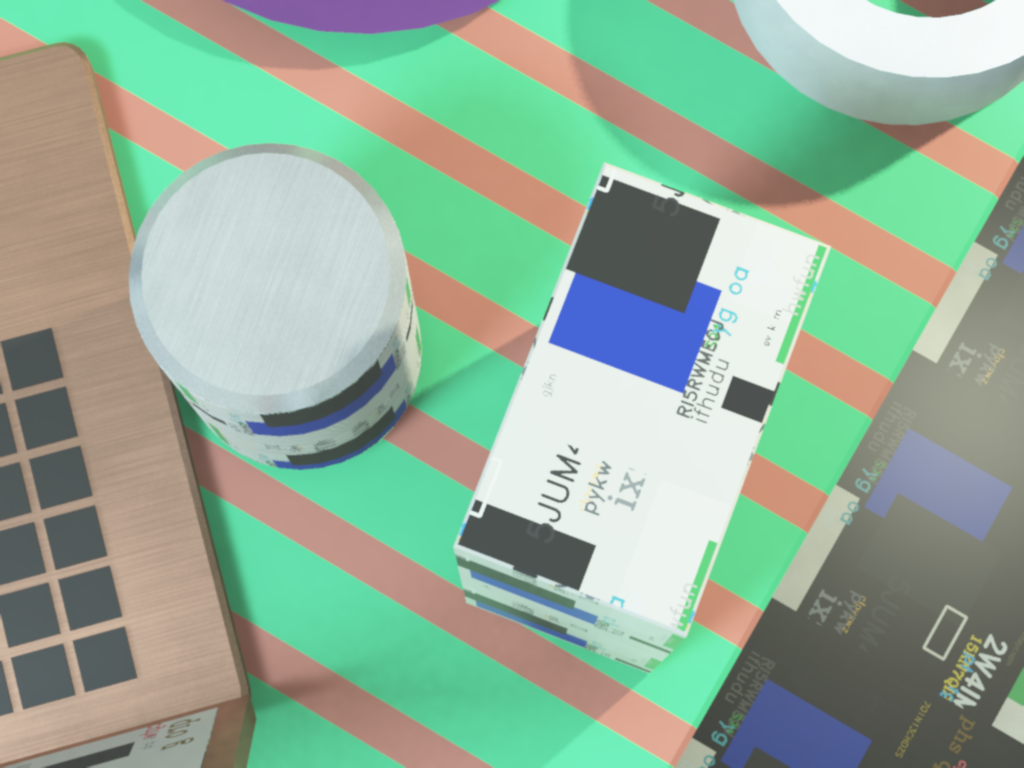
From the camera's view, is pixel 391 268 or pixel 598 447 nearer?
pixel 598 447

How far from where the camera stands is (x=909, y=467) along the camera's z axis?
138.0 cm

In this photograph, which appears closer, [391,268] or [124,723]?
[391,268]

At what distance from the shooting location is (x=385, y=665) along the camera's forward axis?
27.28 inches

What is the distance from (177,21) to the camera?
0.731 metres

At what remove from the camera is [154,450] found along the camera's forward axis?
0.693 m

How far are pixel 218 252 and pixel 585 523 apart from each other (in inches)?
5.12

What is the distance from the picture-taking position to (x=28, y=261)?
27.72 inches

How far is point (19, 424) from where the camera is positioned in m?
0.695

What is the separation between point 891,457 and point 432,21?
0.731 m

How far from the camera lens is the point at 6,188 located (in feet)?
2.324

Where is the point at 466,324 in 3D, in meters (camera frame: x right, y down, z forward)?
(-0.014, -0.019, 0.712)

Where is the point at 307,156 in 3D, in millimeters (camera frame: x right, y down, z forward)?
(-55, -61, 609)

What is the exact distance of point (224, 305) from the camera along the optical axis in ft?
1.972

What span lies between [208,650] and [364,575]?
2.08 inches

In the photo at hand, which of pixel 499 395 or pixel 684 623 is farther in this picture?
pixel 499 395

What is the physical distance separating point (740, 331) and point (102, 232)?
23.9 cm

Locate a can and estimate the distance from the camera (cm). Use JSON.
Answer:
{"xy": [279, 304], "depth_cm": 60.1}
